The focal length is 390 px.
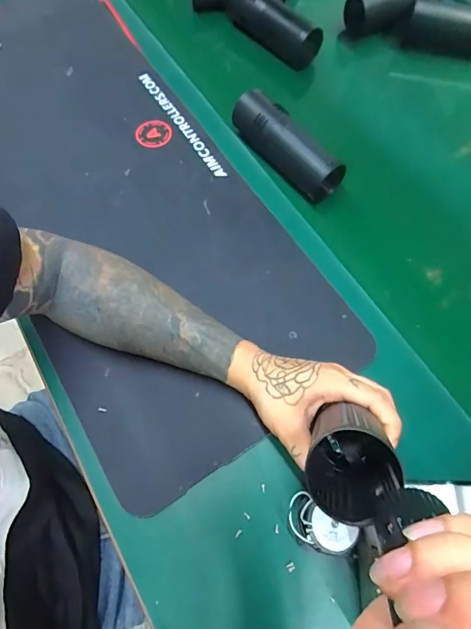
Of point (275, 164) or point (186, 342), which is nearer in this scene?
point (186, 342)

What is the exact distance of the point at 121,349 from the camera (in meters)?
0.38

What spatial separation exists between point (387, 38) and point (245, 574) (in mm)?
820

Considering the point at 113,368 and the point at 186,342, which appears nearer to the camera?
the point at 186,342

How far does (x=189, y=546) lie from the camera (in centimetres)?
34.0

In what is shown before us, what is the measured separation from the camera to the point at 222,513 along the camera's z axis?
35.1 centimetres

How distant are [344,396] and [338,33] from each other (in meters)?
0.70

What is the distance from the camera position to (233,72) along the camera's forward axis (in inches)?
36.50

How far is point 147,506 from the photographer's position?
350 millimetres

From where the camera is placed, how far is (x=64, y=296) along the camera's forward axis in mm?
353

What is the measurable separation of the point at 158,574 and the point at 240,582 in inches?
2.76

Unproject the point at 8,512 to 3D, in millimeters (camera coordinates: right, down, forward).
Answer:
(-173, 151, 296)

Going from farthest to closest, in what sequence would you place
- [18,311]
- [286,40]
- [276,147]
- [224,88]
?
[224,88] > [286,40] > [276,147] > [18,311]

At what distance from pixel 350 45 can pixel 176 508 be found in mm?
786

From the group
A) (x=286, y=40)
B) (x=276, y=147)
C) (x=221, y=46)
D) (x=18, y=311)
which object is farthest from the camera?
(x=221, y=46)

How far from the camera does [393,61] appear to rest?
27.39 inches

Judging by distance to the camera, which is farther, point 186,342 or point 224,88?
point 224,88

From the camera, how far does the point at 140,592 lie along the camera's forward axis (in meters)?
0.32

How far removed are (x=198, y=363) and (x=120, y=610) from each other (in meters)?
0.29

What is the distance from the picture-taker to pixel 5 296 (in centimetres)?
30.4

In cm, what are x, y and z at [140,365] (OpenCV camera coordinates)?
(-9.7, 5.2, 39.6)

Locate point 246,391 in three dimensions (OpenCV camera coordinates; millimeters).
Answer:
(10, 68, 342)

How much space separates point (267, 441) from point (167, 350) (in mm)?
128
